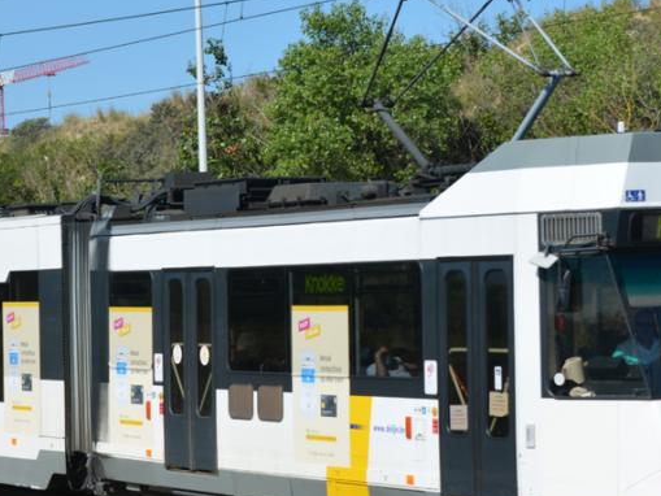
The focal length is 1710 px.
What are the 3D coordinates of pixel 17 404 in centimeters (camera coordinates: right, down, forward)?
(-343, 172, 1862)

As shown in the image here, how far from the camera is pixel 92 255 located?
17729mm

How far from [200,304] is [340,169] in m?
19.6

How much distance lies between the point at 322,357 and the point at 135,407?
2.98 meters

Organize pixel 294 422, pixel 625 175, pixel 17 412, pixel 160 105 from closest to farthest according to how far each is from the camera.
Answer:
pixel 625 175, pixel 294 422, pixel 17 412, pixel 160 105

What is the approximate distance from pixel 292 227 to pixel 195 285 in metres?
1.51

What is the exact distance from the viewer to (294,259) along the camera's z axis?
15.2m

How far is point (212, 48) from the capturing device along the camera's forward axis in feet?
119

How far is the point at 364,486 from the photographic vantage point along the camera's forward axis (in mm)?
14415

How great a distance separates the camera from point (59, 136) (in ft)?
258

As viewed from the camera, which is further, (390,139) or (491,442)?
(390,139)

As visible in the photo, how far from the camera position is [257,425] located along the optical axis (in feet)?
51.1

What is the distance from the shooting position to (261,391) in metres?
15.5

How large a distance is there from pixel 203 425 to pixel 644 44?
29934mm

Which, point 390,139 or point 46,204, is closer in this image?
point 46,204

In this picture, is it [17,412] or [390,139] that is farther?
[390,139]

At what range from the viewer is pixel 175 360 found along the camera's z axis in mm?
16513

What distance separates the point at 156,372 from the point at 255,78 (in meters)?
43.6

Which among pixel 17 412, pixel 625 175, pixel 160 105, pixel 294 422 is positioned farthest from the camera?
pixel 160 105

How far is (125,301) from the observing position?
1727 centimetres

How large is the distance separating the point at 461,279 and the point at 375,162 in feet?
74.8

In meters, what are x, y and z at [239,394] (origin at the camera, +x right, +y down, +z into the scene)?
(-0.84, 1.34, 15.79)

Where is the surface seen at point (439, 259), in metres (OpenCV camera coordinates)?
(0.86, 0.09, 13.79)
